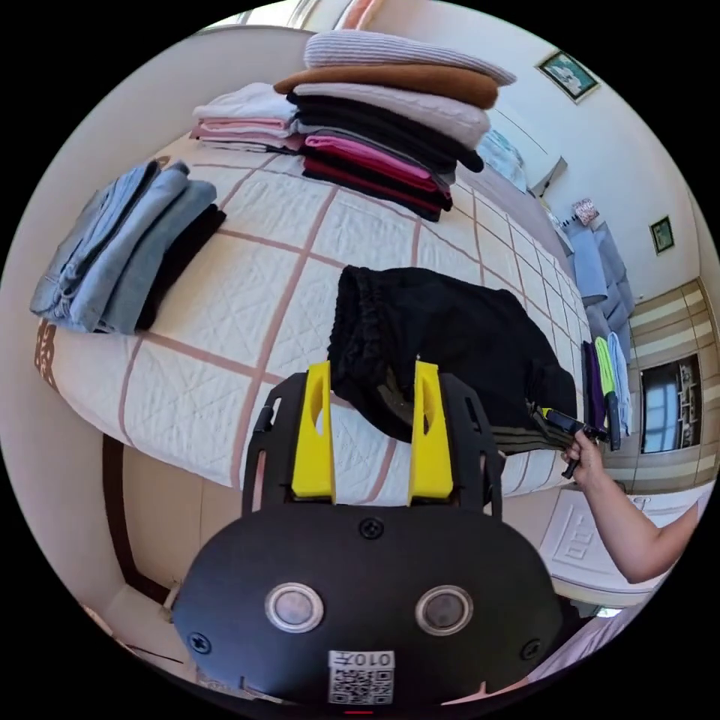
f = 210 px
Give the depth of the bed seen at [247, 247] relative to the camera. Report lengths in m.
0.259 m
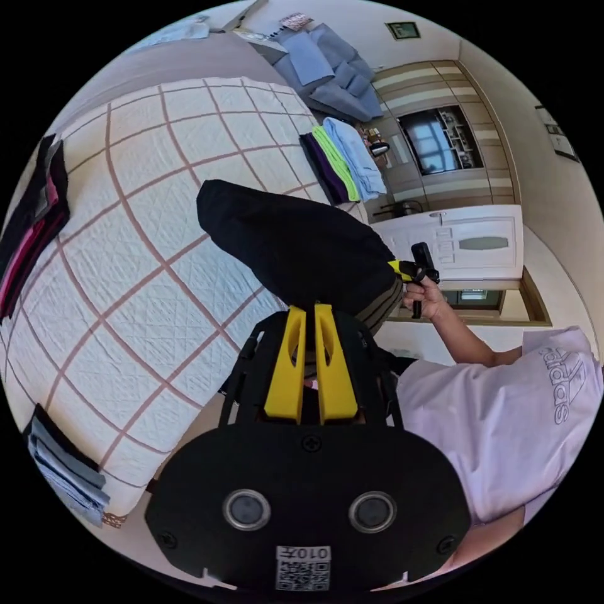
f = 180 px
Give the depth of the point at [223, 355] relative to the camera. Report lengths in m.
0.398 m
